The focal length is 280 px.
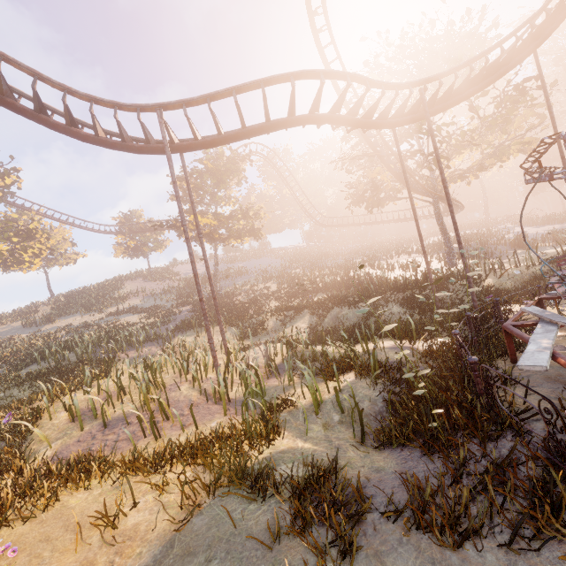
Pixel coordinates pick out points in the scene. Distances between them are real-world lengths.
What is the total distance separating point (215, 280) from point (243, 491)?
30.0 meters

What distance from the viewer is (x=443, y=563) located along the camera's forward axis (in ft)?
8.54

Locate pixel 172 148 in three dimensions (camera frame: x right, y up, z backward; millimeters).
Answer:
(-4072, 4948, -10383)

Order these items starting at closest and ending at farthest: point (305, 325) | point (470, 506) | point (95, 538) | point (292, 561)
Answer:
point (292, 561)
point (470, 506)
point (95, 538)
point (305, 325)

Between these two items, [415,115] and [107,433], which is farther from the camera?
[415,115]

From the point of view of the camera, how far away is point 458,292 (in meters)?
13.9

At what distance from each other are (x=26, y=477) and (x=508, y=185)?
10077 cm

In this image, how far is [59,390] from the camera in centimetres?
1083

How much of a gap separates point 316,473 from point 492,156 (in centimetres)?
2871

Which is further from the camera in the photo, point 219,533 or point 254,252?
point 254,252

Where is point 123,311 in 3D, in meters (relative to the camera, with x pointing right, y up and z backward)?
(-18.12, -3.26, -32.12)

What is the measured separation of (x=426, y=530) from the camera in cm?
295

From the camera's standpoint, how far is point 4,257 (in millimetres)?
28750

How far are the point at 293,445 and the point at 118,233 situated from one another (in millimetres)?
50941

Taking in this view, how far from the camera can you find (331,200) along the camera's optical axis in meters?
78.5

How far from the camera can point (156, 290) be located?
38.7 meters

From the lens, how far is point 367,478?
3.92 meters

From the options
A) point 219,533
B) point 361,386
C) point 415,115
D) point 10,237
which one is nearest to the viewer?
point 219,533

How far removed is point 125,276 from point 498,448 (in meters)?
58.4

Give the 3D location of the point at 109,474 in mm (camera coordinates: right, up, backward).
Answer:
(-3229, -3557, -5258)

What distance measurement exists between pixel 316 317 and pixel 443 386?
38.8 feet

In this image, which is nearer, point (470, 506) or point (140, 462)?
point (470, 506)

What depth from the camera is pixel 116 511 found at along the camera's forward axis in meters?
4.12
